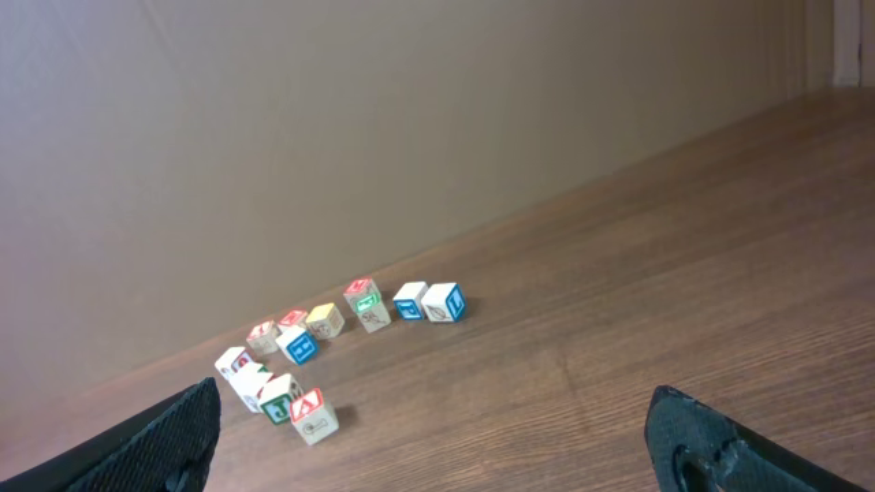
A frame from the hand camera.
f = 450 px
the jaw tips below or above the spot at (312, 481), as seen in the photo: Above.
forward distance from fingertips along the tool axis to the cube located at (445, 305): 30 centimeters.
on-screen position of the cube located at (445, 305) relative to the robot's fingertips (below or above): Above.
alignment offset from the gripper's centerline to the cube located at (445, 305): 1 centimeter right, 17 centimeters down.
